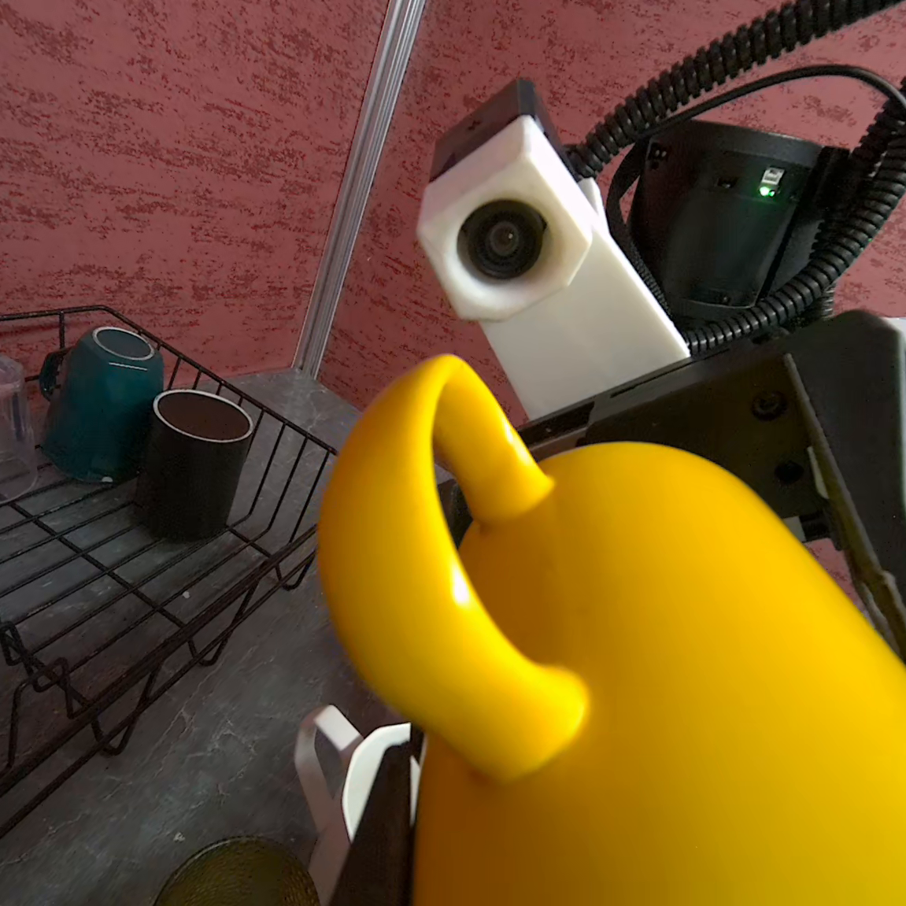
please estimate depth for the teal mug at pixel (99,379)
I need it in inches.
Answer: 17.1 inches
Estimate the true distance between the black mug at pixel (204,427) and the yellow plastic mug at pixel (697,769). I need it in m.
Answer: 0.460 metres
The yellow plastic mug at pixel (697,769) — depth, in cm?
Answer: 4.9 centimetres
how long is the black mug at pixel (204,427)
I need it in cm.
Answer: 12.3 centimetres
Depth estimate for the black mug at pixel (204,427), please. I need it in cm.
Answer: 45.0 centimetres
